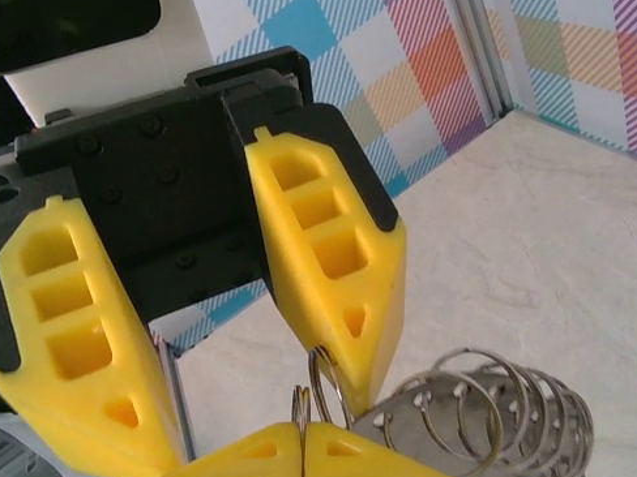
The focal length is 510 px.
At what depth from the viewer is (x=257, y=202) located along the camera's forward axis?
0.401 feet

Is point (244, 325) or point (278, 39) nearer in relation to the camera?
point (278, 39)

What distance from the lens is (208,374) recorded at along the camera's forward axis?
0.788 m

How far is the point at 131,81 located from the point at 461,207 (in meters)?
0.696

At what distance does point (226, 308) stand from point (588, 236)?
0.582 metres

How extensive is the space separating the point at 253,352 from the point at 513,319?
37.5cm

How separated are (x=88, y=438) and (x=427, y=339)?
59.3cm

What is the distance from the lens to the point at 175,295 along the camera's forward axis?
159mm

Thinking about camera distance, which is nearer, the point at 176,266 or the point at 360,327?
the point at 360,327

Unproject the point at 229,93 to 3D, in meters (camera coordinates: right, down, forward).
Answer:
(-0.023, -0.037, 0.130)

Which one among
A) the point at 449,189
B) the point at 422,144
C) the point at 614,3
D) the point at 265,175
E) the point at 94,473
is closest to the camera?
the point at 94,473

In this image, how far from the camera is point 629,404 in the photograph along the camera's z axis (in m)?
0.491

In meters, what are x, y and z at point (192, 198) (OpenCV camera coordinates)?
(-0.036, -0.011, 0.144)

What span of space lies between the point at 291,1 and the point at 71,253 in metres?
0.688

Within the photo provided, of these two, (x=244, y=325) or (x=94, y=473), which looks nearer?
(x=94, y=473)

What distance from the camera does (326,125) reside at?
126 millimetres

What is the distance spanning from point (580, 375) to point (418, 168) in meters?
0.498

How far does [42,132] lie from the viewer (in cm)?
12.1

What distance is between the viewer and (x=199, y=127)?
132mm

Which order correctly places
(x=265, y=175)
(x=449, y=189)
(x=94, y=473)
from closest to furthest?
(x=94, y=473), (x=265, y=175), (x=449, y=189)

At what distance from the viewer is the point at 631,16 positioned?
582mm

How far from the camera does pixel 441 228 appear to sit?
2.512ft

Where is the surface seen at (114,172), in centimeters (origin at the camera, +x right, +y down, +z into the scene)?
(-5.2, -1.7, 12.9)
